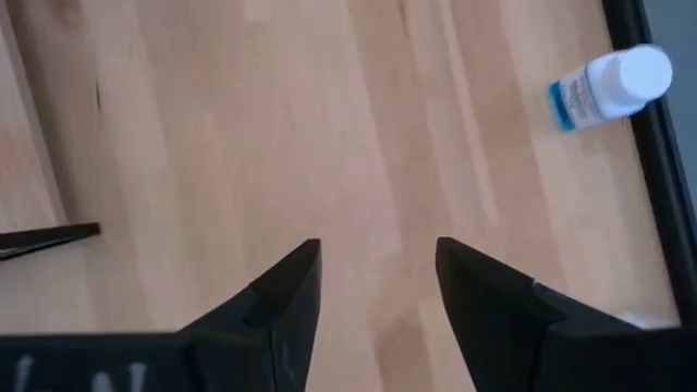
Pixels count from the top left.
| sideways offset of the white bottle seen at (611, 87) from fingertips | Right: 18.6 cm |
| the white bottle seen at (611, 87) along-axis offset from the gripper tips | 17.8 cm |
